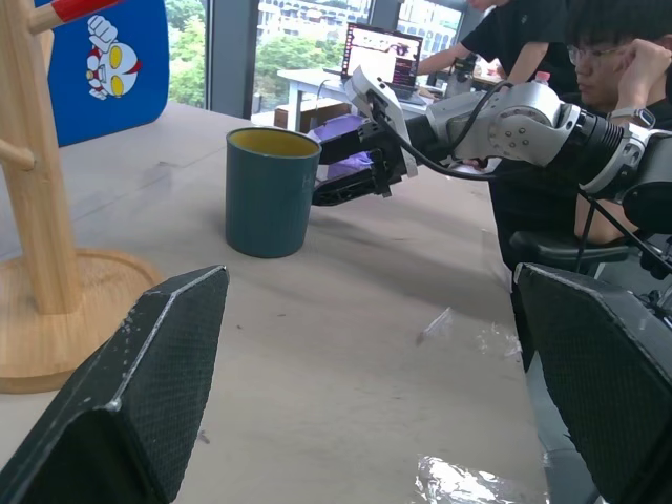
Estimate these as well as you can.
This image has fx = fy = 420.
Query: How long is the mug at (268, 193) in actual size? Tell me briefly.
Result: Roughly 10.9cm at its longest.
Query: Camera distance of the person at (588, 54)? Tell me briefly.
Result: Somewhere near 81.4cm.
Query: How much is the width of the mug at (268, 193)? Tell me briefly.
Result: About 6.8cm across.
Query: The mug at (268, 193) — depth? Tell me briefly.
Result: Somewhere near 31.3cm.
